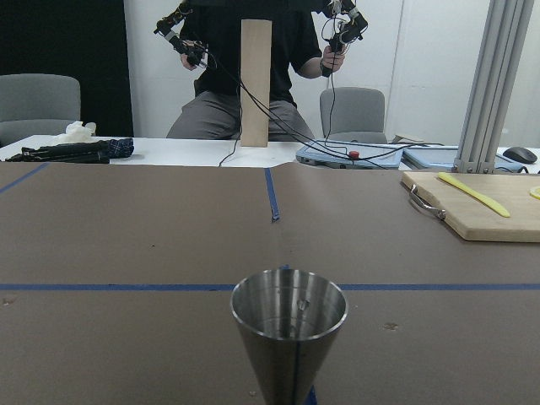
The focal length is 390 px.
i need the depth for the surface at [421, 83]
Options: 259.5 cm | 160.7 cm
259.5 cm
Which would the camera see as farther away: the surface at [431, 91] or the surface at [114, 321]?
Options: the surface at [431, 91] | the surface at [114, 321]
the surface at [431, 91]
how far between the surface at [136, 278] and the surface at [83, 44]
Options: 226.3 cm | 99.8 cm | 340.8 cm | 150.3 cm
226.3 cm
